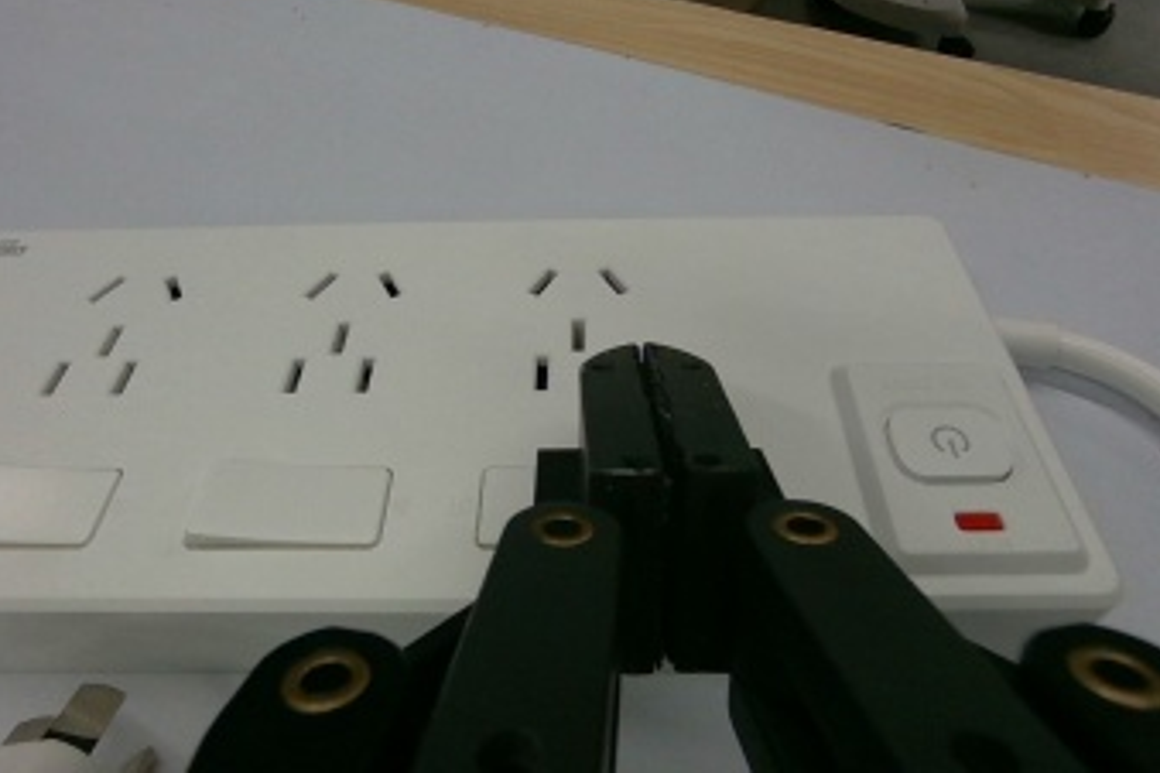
**Question:** A box must be placed so both the white power strip and the power button at [949, 439] are to its right in the image. Which one should it sit just beside, the white power strip or the power button at [949, 439]?
**Answer:** the white power strip

**Question:** From the camera's view, the power button at [949, 439] is not on which side of the white power strip: left or right?
**Answer:** left

